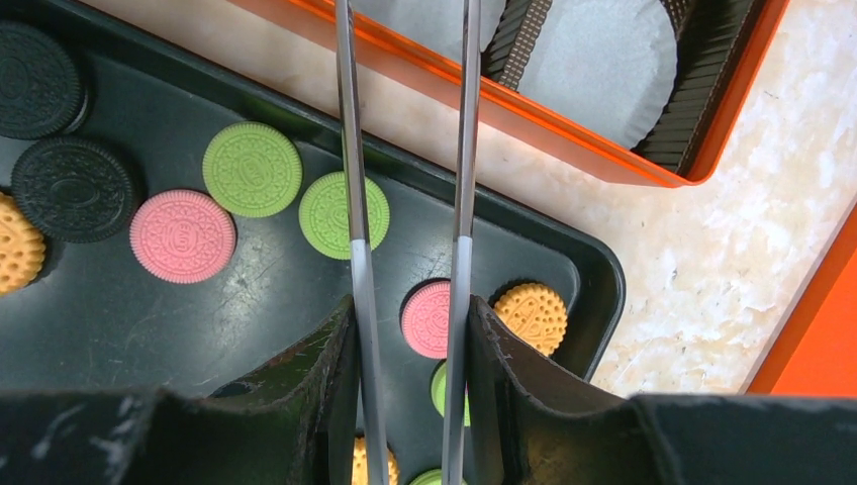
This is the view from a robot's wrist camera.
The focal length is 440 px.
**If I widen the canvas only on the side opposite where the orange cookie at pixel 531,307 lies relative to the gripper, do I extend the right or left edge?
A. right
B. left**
B.

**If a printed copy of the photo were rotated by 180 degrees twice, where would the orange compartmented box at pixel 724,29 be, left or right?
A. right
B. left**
A.

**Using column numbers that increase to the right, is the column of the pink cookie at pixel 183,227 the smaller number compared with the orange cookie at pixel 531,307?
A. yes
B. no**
A.

